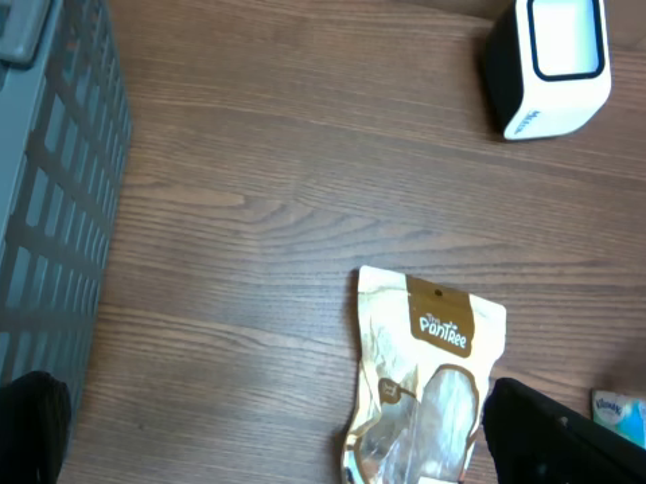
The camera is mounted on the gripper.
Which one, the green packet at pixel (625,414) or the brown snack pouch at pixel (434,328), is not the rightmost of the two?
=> the brown snack pouch
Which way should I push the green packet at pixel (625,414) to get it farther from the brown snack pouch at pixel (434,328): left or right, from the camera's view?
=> right
